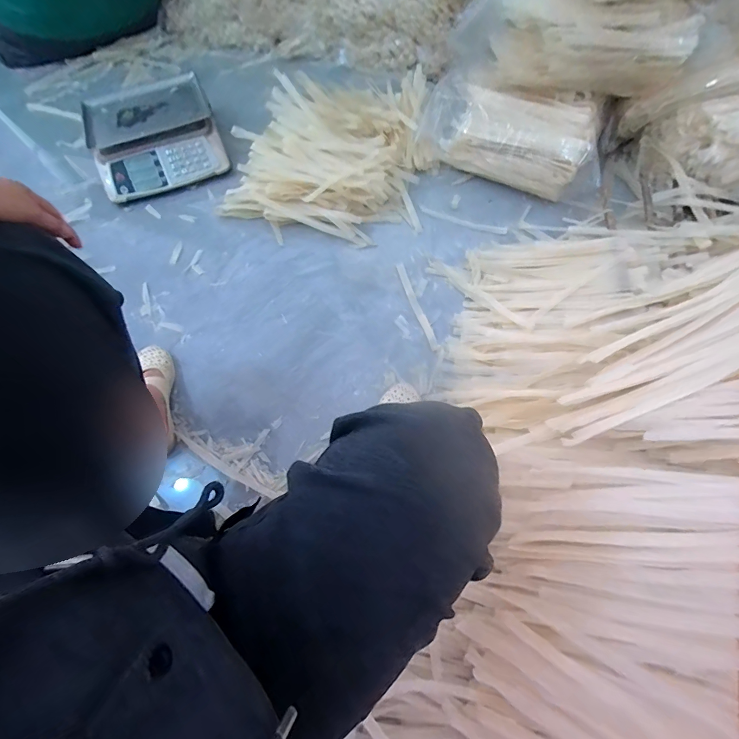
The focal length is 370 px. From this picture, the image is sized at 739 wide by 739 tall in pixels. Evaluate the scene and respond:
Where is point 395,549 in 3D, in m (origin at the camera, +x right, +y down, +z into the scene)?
(0.018, 0.120, 0.250)

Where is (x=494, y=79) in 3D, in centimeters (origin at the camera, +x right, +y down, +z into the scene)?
(31.5, -73.1, 94.5)

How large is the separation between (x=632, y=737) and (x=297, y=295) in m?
0.889

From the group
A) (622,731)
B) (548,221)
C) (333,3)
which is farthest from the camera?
(333,3)

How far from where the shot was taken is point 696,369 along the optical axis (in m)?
0.575

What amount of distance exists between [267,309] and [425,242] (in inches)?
17.07

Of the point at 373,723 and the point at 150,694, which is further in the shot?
the point at 373,723

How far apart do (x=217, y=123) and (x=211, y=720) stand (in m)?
1.356

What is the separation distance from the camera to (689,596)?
1.386 ft

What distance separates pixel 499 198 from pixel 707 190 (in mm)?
439

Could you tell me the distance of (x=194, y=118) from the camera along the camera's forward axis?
43.25 inches

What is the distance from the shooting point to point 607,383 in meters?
0.629

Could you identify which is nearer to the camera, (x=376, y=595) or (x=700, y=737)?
(x=376, y=595)

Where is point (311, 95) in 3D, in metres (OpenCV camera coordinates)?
(-0.181, -0.848, 1.161)

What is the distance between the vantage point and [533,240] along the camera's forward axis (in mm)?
898

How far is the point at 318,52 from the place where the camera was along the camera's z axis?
122.7 centimetres

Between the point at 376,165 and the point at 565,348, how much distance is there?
0.670m

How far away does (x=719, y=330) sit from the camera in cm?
59.1

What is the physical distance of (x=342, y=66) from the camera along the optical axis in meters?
1.248

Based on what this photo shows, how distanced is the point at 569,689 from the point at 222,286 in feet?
3.202

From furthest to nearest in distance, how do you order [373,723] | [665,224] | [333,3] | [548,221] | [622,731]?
[333,3], [548,221], [665,224], [373,723], [622,731]

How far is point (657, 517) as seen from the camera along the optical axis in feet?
1.593

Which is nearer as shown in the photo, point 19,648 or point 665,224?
point 19,648
